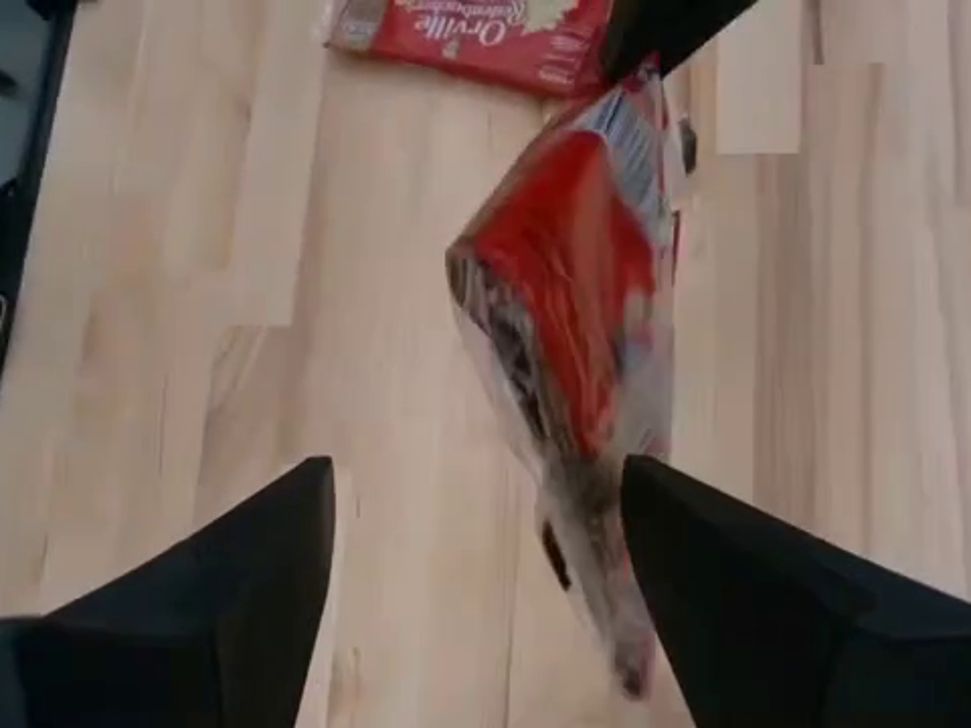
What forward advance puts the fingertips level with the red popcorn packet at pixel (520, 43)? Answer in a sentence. Ignoring sideways offset, the red popcorn packet at pixel (520, 43) is ahead of the fingertips along the tool axis by 12.9 in.
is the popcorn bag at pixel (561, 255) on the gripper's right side Yes.
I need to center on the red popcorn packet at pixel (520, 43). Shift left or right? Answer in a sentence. With respect to the fingers, the red popcorn packet at pixel (520, 43) is located on the right.
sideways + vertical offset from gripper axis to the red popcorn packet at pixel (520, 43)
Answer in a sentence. The sideways and vertical offset from the gripper's axis to the red popcorn packet at pixel (520, 43) is 1.8 in to the right and 3.9 in up.
